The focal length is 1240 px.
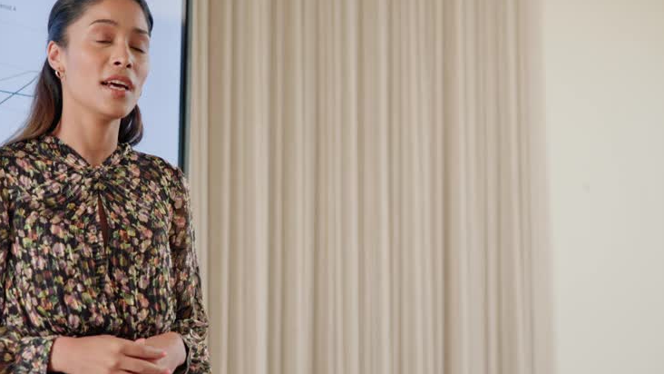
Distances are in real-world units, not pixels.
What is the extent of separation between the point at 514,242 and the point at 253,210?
1.30m

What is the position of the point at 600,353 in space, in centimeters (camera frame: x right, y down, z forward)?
(120, 74, 553)

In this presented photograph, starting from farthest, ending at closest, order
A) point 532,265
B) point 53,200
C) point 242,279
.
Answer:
point 532,265, point 242,279, point 53,200

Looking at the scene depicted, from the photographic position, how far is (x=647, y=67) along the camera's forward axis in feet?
19.4

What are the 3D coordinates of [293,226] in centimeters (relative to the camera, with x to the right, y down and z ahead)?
(-14, 14, 448)

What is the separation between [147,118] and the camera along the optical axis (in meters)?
3.12

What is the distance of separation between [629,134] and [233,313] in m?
2.39

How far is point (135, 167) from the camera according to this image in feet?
8.49

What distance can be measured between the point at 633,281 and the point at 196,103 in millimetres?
2476

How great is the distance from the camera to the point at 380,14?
4852mm

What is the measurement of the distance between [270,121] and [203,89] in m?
0.32

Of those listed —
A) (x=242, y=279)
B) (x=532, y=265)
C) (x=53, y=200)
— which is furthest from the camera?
(x=532, y=265)

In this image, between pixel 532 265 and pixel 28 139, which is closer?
pixel 28 139

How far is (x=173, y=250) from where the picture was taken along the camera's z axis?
2561mm

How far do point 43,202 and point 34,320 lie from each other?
0.23 m

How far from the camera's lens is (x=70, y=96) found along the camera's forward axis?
2667mm

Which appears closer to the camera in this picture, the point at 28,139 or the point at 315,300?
the point at 28,139

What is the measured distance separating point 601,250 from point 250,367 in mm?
2050

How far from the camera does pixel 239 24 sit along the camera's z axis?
14.5ft

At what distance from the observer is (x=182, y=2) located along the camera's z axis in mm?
3307

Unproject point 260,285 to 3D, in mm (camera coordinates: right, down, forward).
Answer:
(-248, 343, 4309)

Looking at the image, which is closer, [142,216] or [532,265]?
[142,216]

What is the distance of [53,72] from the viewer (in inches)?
109
